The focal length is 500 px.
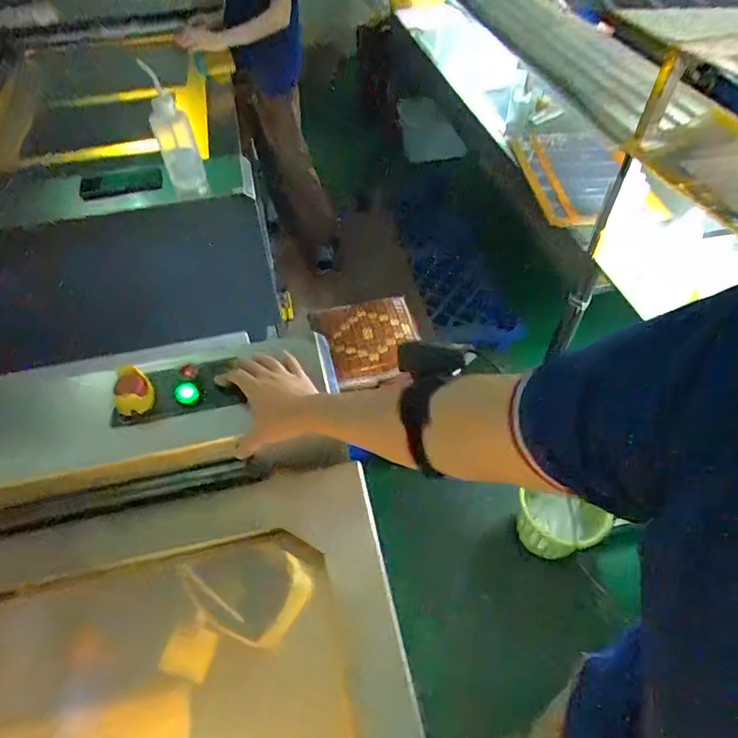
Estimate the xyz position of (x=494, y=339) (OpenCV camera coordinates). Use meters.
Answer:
(0.499, -0.119, 1.976)

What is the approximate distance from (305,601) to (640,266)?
1391 millimetres

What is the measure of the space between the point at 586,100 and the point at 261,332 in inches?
46.70

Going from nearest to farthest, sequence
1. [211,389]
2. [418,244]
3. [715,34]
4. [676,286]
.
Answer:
[211,389], [715,34], [676,286], [418,244]

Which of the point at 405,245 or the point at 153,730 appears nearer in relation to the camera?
the point at 153,730

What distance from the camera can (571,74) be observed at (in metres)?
1.30

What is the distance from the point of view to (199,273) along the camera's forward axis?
1.18 m

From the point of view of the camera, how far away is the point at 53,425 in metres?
0.98

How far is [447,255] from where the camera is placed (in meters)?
1.75

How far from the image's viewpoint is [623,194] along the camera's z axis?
51.96 inches

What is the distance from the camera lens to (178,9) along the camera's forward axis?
5.696 feet

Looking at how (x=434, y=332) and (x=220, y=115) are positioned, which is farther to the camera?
(x=434, y=332)

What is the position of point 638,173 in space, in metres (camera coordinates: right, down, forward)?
(0.685, -0.497, 1.260)

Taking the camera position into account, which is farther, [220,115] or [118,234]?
[220,115]

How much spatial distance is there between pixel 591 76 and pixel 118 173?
4.030 ft

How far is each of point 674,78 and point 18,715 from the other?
163.2cm

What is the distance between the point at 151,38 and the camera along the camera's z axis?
1566mm

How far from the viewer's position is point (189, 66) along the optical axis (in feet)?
5.34

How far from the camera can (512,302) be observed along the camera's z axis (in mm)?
1834

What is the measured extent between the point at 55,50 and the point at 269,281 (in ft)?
4.16

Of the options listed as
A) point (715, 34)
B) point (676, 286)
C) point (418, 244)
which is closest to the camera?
point (715, 34)

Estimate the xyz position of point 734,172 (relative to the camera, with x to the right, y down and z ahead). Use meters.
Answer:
(0.838, -0.450, 1.136)

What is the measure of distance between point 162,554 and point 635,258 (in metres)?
1.49
